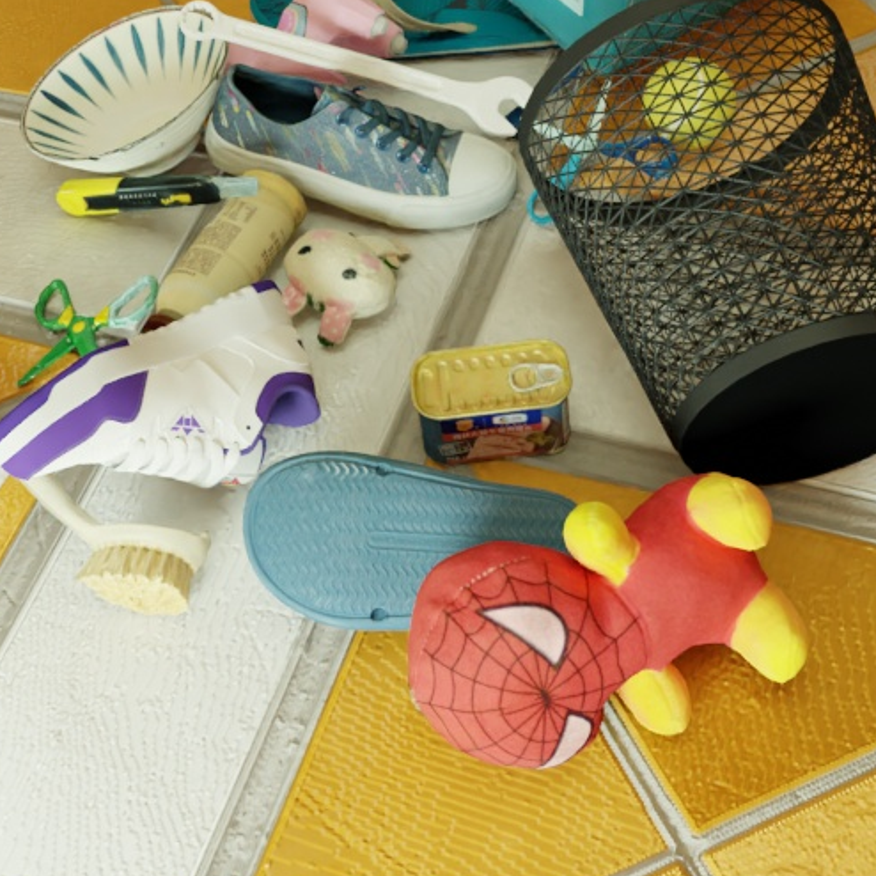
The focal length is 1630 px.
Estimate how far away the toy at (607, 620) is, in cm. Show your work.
Edge pixels: (413, 698), (783, 594)
True size across the line of sight ~ 21.1 cm
Size in pixels = sqrt((783 - 413)**2 + (698 - 594)**2) = 384 px
Distance = focal length * true size / size in pixels = 1630 * 21.1 / 384 = 89.6 cm
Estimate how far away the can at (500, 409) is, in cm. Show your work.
Edge pixels: (410, 394), (569, 394)
True size across the line of sight ~ 10.1 cm
Size in pixels = 569 - 410 = 159 px
Distance = focal length * true size / size in pixels = 1630 * 10.1 / 159 = 103.5 cm
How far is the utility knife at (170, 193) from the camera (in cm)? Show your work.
Edge pixels: (56, 198), (258, 190)
True size across the line of sight ~ 14.9 cm
Size in pixels = sqrt((258 - 56)**2 + (198 - 190)**2) = 202 px
Distance = focal length * true size / size in pixels = 1630 * 14.9 / 202 = 120.2 cm
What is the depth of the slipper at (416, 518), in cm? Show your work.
Edge pixels: (249, 488), (564, 550)
True size across the line of sight ~ 19.2 cm
Size in pixels = sqrt((564 - 249)**2 + (550 - 488)**2) = 321 px
Distance = focal length * true size / size in pixels = 1630 * 19.2 / 321 = 97.5 cm
